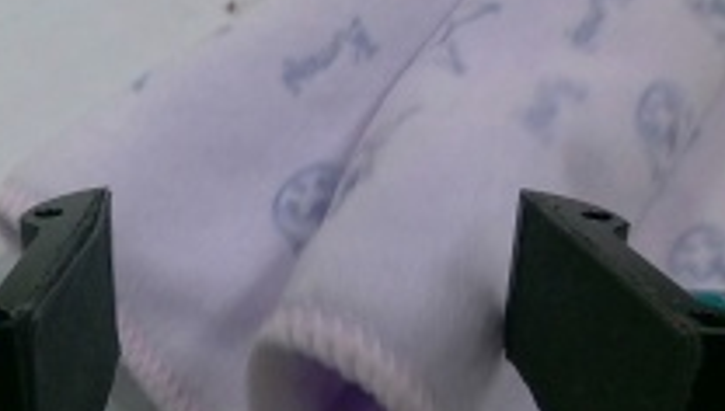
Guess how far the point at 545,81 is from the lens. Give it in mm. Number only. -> 172
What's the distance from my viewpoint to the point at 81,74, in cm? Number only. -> 18.7
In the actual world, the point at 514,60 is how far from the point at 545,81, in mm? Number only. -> 8
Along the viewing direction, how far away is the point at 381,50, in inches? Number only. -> 7.3
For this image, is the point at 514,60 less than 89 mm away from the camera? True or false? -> false
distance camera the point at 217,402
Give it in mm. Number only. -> 130
